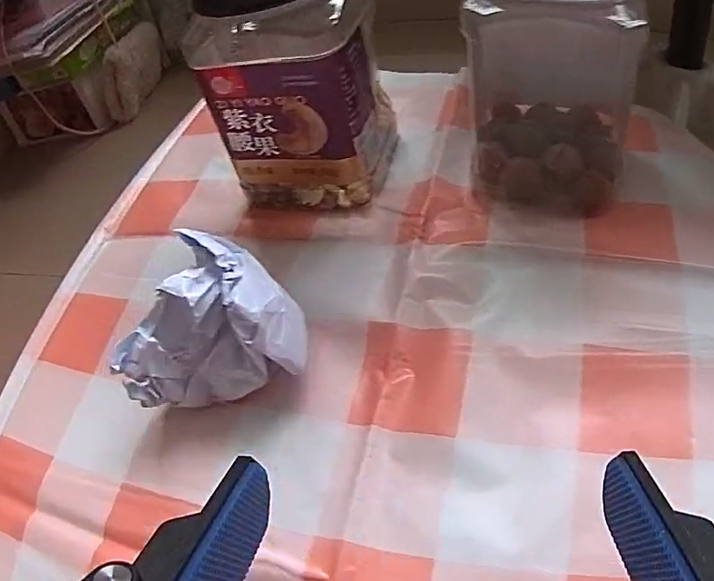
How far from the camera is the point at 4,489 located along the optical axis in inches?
10.66

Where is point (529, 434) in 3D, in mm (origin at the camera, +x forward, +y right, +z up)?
(235, 76, -64)

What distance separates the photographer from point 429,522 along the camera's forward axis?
22.0cm

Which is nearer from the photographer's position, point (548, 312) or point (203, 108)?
point (548, 312)

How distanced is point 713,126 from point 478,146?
46.4 cm

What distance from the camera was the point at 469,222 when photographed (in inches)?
12.55

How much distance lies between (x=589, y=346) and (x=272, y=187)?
21.3 centimetres

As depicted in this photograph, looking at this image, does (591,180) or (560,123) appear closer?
(560,123)

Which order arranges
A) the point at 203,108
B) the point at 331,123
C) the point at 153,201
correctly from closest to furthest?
1. the point at 331,123
2. the point at 153,201
3. the point at 203,108

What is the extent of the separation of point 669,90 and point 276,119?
520mm

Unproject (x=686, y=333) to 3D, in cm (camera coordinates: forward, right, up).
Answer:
(24.6, 16.5, -2.0)

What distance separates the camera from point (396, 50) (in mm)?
1032

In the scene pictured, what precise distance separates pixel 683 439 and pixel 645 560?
16.9 centimetres

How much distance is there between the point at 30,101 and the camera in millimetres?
1056

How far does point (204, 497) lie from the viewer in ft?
0.812

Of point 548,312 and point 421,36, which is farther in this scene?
point 421,36

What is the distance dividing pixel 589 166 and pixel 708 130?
0.430 m

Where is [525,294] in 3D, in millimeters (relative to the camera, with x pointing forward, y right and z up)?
(281, 87, -2)

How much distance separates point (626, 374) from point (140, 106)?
3.683ft

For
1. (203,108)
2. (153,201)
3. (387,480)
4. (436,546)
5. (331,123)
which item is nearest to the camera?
(436,546)

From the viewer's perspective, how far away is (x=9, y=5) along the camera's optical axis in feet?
2.752

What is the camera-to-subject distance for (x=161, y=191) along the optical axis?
16.26 inches

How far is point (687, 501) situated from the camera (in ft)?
0.646
